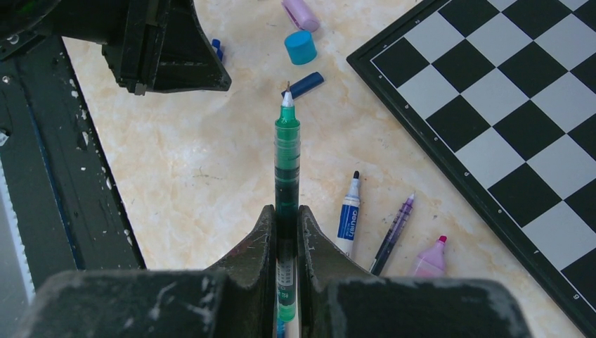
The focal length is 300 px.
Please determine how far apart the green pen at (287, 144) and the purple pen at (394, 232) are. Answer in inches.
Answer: 6.9
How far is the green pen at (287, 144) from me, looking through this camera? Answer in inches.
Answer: 4.2
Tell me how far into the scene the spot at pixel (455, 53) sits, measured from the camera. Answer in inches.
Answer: 10.0
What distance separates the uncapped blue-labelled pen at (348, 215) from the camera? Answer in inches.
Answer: 9.9
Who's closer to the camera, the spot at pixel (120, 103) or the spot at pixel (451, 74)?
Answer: spot at pixel (451, 74)
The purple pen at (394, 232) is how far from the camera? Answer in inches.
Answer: 9.8
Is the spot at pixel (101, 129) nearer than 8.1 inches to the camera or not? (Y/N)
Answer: N
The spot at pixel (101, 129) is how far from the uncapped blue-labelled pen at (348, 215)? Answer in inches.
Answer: 11.4
